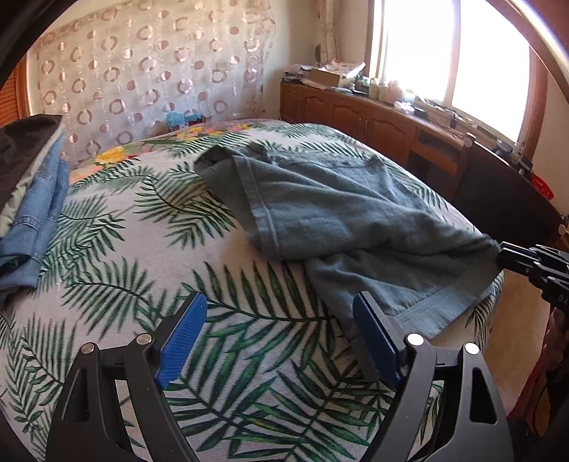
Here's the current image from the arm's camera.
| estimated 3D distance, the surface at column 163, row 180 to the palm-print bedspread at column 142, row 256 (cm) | 13.2 |
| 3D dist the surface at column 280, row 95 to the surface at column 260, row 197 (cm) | 220.9 |
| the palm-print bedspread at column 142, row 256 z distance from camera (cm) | 16.7 |
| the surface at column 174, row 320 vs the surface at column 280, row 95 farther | surface at column 280, row 95 |
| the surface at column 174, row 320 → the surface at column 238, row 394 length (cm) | 6.4 |
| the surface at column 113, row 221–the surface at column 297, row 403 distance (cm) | 24.9 |
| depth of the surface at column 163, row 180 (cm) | 25.5 |
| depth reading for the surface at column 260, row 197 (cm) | 19.8 |
